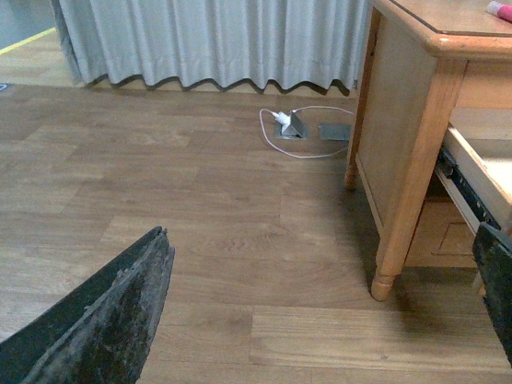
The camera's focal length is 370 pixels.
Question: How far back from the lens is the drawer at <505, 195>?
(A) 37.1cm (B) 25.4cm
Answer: A

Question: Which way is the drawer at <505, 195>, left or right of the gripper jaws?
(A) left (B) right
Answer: B

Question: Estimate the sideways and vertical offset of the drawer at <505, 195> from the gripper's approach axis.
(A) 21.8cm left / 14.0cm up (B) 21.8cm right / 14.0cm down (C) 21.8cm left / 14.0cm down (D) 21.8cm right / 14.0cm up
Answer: B

